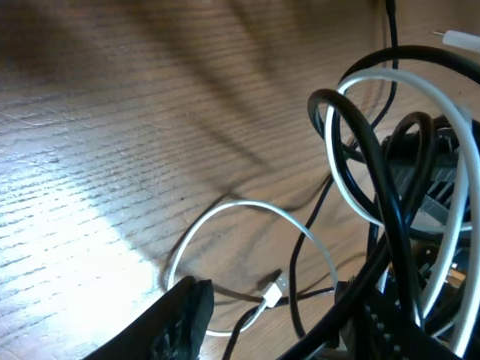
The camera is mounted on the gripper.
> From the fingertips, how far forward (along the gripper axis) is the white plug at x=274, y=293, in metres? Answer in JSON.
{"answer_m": 0.128}
